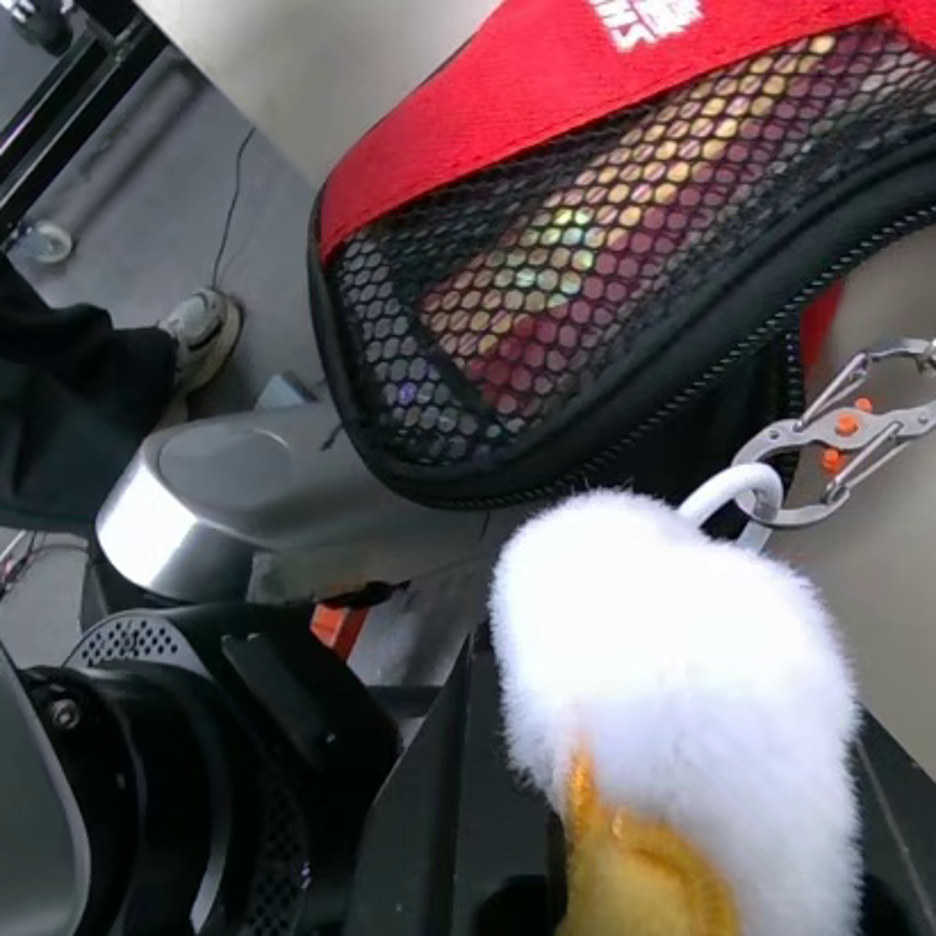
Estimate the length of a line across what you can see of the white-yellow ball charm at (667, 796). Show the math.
True size ≈ 2.2 cm
Opposite edges: (555, 810), (851, 774)
Size in the image = √((851 - 555)² + (810 - 774)²) = 298 px
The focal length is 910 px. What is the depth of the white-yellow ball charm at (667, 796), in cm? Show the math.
Distance = focal length · true size / size in the image = 910 · 2.2 / 298 = 6.7 cm
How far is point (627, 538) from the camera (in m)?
0.074
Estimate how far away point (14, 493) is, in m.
0.869
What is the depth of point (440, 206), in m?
0.163
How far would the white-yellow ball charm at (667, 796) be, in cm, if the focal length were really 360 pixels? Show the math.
Distance = focal length · true size / size in the image = 360 · 2.2 / 298 = 2.7 cm
